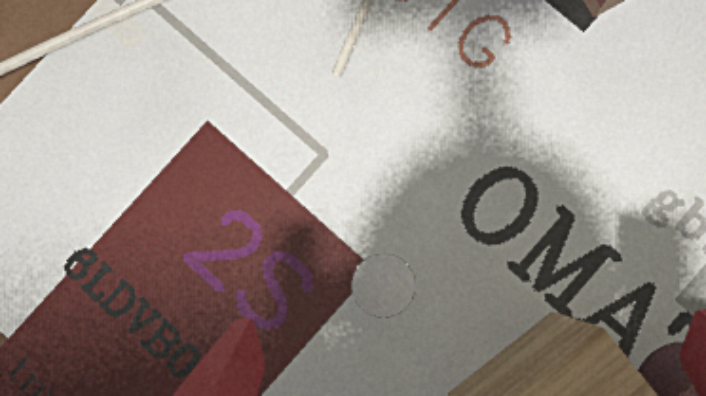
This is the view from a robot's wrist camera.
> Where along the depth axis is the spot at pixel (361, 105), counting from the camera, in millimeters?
163 mm
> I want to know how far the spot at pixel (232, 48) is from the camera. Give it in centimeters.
17.2 cm
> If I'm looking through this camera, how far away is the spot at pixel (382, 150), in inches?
6.3 in
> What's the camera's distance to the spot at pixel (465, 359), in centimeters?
14.6 cm
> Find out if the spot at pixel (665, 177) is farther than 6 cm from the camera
yes
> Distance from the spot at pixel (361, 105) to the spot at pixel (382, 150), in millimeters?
17 mm
